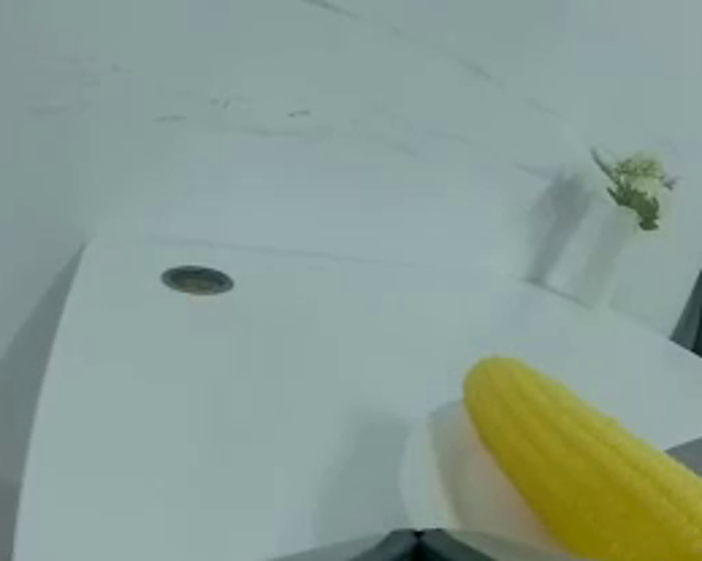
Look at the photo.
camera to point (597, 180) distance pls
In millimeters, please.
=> I'd estimate 816 mm.
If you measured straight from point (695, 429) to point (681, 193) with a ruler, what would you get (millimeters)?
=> Straight line: 1009 mm.
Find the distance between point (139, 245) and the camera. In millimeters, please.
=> It's 478 mm away.
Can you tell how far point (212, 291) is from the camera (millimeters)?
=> Its depth is about 399 mm.
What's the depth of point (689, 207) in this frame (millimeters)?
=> I'd estimate 1063 mm.
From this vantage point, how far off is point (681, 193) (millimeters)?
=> It's roughly 1007 mm from the lens.
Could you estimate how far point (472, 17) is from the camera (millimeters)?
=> That's 572 mm.
